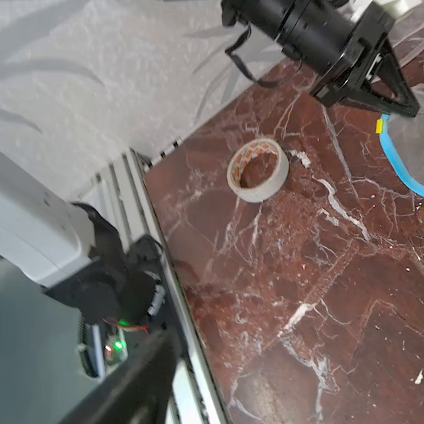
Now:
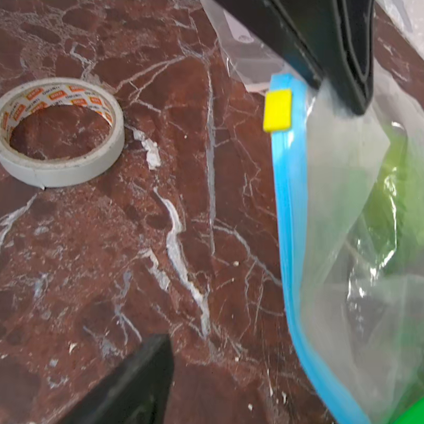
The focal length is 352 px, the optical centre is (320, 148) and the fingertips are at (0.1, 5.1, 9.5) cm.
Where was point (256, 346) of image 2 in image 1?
[401, 236]
